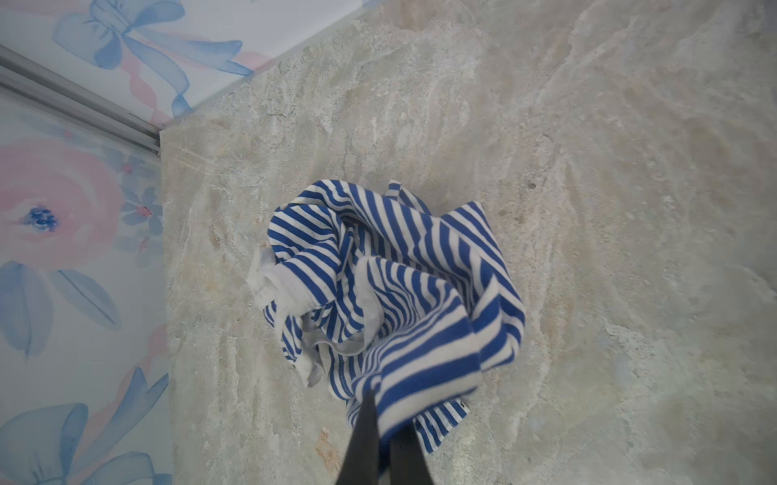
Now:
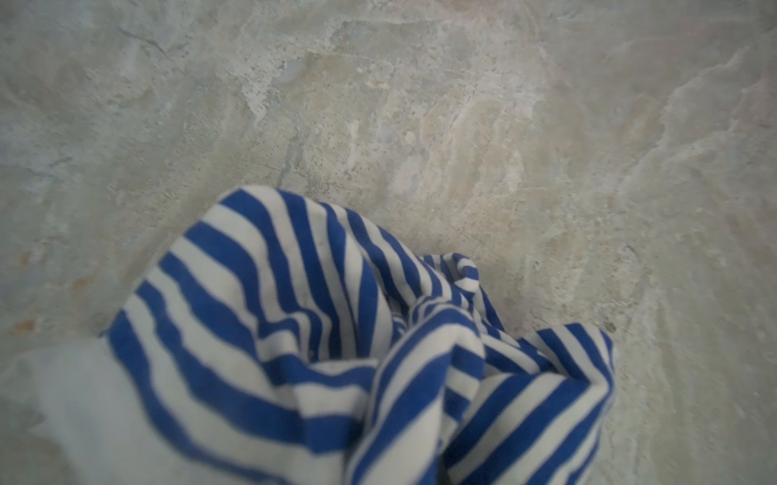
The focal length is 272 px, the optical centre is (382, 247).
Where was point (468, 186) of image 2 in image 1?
[438, 131]
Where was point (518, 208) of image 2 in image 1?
[468, 134]
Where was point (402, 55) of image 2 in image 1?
[393, 71]
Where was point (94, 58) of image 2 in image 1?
[261, 131]
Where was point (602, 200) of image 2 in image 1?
[524, 111]
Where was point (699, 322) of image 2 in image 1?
[599, 167]
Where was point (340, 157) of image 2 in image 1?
[369, 138]
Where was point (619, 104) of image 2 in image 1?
[535, 43]
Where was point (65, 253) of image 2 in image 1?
[269, 215]
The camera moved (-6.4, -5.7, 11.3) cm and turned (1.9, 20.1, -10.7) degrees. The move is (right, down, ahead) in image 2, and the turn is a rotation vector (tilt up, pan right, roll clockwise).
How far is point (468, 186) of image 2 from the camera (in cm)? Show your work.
Same point in image 1: (438, 131)
Lens distortion: small
With the camera's turn undone = (438, 131) rotated by (-1.9, -20.1, 10.7) degrees = (361, 147)
Disparity in x = 361 - 468 = -107 px
Pixels from centre = 361 - 382 = -21 px
Depth = (focal length * move right - pixels from centre * move ahead) / disparity = (272 * (-6.4) - (-21) * 11.3) / (-107) = (-1740.8 - (-237.3)) / (-107) = -1503.5 / (-107) = 14.1 cm
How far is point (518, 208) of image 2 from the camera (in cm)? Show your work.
Same point in image 1: (468, 134)
Lens distortion: small
With the camera's turn undone = (468, 134) rotated by (-1.9, -20.1, 10.7) degrees = (387, 159)
Disparity in x = 387 - 518 = -131 px
Pixels from centre = 387 - 382 = 5 px
Depth = (focal length * move right - pixels from centre * move ahead) / disparity = (272 * (-6.4) - 5 * 11.3) / (-131) = (-1740.8 - 56.5) / (-131) = -1797.3 / (-131) = 13.7 cm
